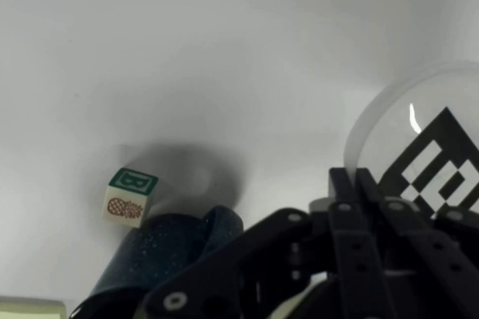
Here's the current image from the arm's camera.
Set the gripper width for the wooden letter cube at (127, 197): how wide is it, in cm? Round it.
about 3 centimeters
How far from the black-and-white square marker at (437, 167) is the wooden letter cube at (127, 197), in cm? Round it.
about 21 centimeters
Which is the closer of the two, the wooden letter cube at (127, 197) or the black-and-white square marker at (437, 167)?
the black-and-white square marker
